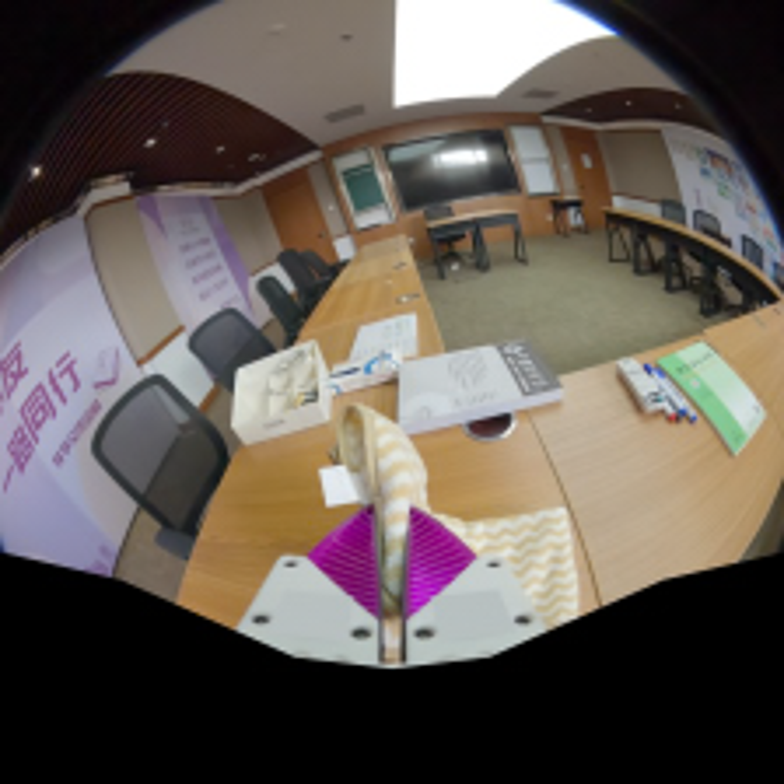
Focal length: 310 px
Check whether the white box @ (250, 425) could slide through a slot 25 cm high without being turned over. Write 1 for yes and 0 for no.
1
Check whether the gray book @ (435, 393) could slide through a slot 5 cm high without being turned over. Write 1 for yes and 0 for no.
1
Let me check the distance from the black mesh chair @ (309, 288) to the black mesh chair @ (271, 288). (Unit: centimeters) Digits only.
52.4
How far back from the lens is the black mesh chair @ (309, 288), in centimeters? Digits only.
232.5
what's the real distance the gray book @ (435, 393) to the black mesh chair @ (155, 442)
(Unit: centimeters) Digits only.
96.4
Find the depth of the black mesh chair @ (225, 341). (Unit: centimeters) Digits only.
134.9
